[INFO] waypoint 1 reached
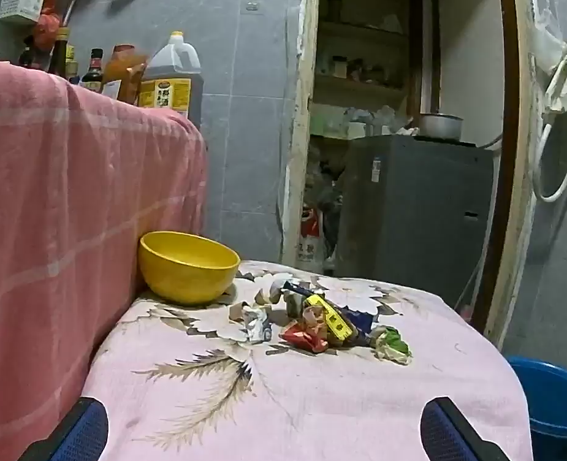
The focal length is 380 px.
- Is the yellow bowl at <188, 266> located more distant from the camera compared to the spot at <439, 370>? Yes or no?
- Yes.
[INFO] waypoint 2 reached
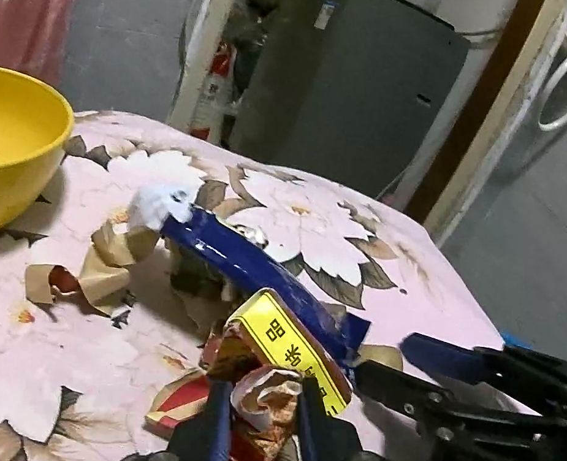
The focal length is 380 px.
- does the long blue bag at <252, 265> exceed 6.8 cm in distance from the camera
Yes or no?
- Yes.
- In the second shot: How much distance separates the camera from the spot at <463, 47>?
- ~107.8 cm.
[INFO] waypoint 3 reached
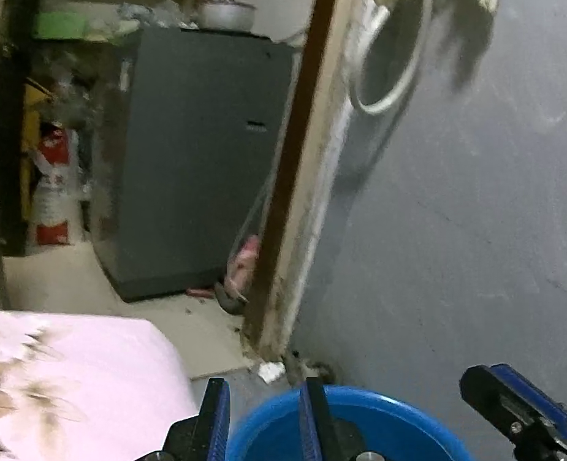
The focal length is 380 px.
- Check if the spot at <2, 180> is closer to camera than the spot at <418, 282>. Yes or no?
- No.
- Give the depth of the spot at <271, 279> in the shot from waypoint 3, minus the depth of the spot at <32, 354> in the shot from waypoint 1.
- 77.8 cm.
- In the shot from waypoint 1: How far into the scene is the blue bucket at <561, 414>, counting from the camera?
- ~49.4 cm.
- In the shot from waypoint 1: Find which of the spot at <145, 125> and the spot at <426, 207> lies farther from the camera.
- The spot at <426, 207>.
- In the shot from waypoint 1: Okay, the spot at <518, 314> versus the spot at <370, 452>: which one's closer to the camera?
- The spot at <370, 452>.
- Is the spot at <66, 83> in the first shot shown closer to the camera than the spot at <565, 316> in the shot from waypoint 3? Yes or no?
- Yes.
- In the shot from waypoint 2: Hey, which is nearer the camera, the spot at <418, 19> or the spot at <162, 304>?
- The spot at <162, 304>.
